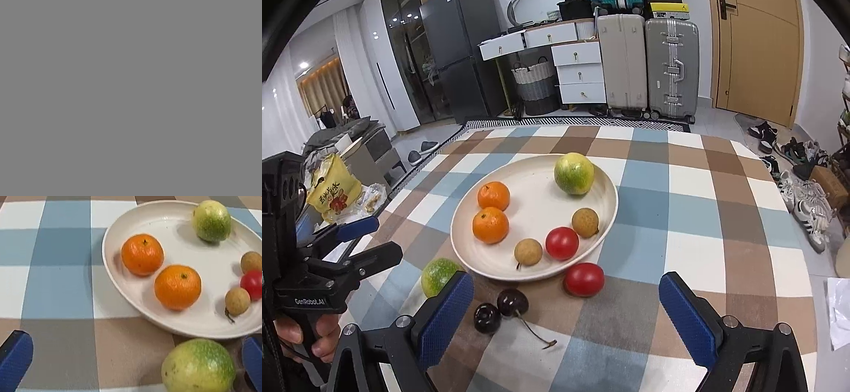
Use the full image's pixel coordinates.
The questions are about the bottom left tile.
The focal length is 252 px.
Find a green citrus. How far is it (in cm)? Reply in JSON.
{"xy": [211, 220], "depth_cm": 30.8}
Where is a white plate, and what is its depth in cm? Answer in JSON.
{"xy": [168, 221], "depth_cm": 35.7}
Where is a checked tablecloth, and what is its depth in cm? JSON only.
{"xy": [46, 258], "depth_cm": 28.6}
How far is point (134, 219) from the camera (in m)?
0.33
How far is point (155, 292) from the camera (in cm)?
24.6
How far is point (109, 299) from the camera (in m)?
0.26
